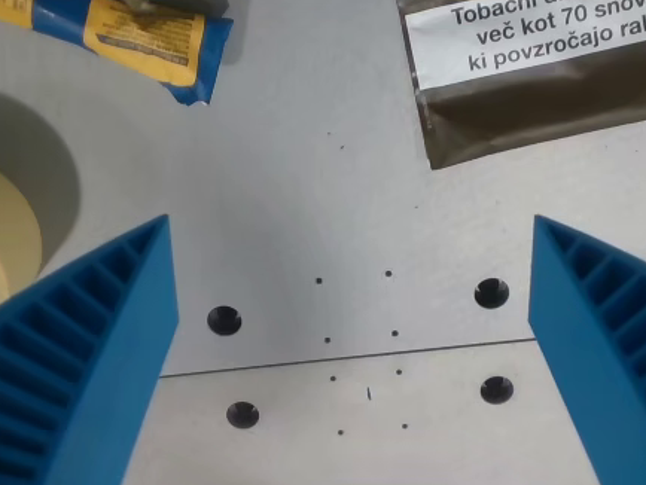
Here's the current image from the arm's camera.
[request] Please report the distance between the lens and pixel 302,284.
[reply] approx. 467 mm
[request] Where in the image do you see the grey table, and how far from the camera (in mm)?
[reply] 323,156, 435 mm
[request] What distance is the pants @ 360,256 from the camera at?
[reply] no pants visible
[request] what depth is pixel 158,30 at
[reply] approx. 381 mm
